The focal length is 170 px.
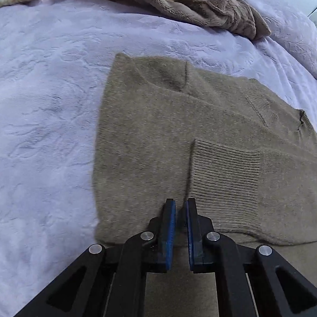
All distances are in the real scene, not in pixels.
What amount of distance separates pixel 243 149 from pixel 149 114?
3.67 inches

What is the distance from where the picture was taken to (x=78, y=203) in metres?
0.11

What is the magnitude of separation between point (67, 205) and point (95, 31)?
202mm

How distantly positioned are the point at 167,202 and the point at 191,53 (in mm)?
183

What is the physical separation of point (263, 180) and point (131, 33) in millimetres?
233

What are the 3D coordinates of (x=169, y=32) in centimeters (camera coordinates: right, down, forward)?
(0.9, -17.7, 18.7)

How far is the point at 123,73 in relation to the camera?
131 millimetres

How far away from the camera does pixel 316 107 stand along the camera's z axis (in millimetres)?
281

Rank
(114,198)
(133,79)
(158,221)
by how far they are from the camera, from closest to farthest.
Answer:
(158,221)
(114,198)
(133,79)

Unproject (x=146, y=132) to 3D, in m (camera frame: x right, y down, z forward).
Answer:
(-0.009, -0.020, 0.131)

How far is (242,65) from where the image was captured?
21.3 centimetres

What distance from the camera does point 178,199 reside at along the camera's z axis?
0.411 ft

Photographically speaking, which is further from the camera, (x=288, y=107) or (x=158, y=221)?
(x=288, y=107)

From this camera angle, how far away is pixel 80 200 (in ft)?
0.37

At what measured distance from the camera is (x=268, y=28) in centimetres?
23.6

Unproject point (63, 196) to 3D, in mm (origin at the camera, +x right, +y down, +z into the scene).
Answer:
(-73, 28, 110)

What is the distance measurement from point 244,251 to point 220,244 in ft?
0.04

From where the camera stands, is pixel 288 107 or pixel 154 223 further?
pixel 288 107

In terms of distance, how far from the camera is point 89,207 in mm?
113

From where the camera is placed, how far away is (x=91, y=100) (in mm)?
136

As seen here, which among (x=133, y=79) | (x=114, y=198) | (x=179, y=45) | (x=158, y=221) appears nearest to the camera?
(x=158, y=221)

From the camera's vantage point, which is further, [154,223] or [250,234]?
[250,234]

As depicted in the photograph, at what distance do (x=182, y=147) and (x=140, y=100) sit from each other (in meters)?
0.06
